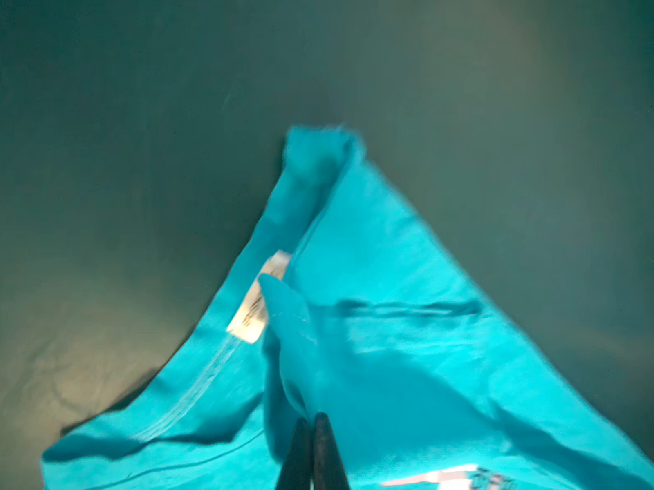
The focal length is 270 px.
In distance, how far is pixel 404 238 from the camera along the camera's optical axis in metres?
0.16

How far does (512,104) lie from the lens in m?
0.19

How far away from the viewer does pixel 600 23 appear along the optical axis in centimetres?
21.1

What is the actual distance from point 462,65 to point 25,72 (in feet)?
0.70

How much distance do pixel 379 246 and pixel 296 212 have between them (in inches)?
1.98

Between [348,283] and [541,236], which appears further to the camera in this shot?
[541,236]

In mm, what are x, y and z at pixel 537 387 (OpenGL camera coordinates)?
(165, -105, -223)

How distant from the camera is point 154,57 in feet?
0.37

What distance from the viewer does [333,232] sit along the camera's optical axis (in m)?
0.15

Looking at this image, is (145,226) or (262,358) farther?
(262,358)

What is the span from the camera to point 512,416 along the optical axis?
21.7cm

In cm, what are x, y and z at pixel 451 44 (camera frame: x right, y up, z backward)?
(7.3, 11.0, -16.7)

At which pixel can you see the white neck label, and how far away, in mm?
(254, 305), 139 mm

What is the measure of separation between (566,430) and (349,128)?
28.7 centimetres

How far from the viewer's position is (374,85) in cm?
15.1

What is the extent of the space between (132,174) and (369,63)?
128 mm

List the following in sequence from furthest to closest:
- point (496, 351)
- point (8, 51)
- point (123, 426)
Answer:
point (496, 351)
point (123, 426)
point (8, 51)

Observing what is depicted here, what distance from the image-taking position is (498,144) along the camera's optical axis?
189 mm
